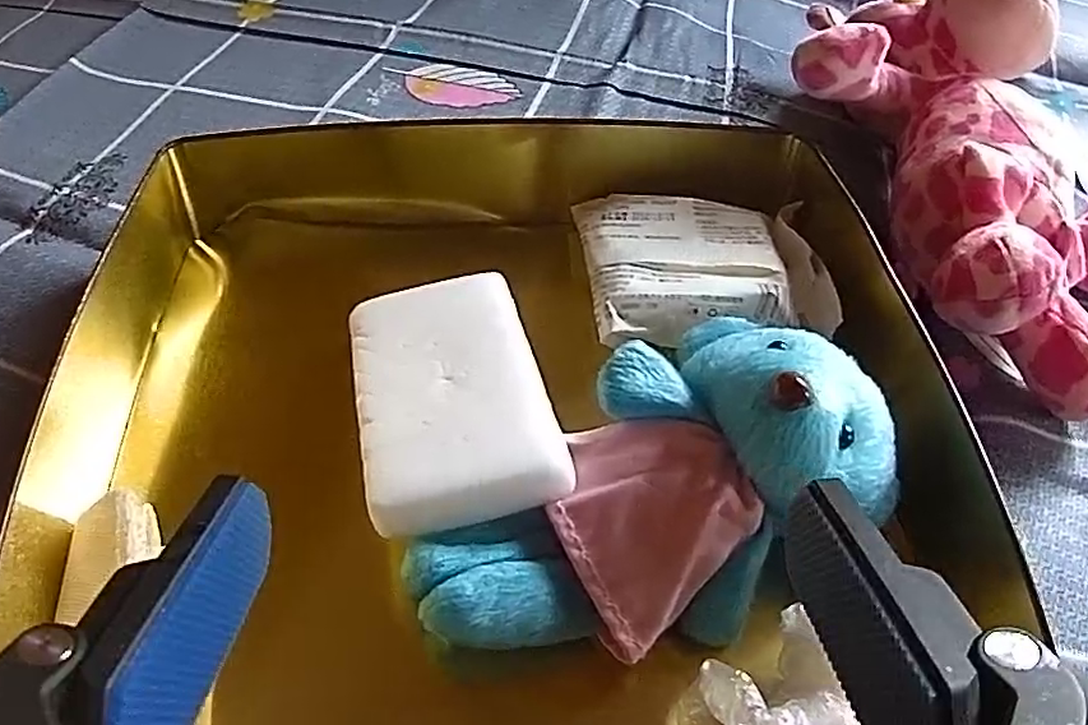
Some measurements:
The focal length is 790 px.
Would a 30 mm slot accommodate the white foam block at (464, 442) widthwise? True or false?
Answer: False.
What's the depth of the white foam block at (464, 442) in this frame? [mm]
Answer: 217 mm.
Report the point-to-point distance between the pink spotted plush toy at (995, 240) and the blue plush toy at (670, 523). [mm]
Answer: 154 mm.
